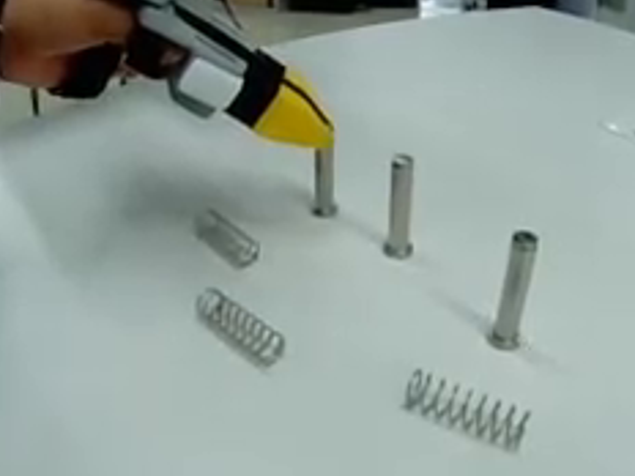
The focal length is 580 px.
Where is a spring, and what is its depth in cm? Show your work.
Position in the image: (463, 408)
Endpoints: (406, 387), (523, 432)
Apparent size = √((523 - 406)² + (432 - 387)²) = 125 px
Physical size ≈ 5.4 cm
Depth = focal length · physical size / apparent size = 580 · 5.4 / 125 = 25.1 cm
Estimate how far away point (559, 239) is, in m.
0.349
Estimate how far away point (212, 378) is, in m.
0.253
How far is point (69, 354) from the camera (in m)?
0.263
